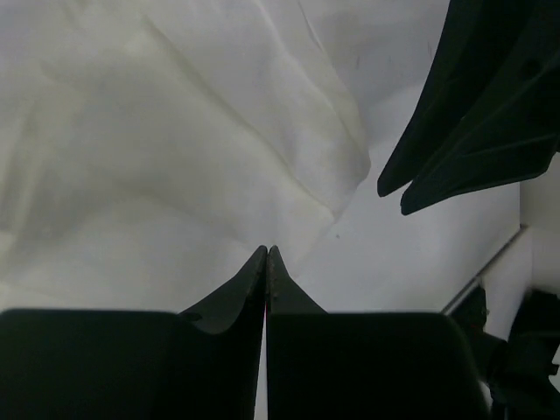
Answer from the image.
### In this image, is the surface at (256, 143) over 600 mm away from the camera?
No.

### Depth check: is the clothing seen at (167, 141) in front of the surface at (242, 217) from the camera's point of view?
Yes.

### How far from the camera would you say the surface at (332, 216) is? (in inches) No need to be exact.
12

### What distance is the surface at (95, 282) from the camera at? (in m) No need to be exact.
0.20

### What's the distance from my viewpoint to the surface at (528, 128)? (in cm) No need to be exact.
16

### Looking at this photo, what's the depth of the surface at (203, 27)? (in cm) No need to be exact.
22

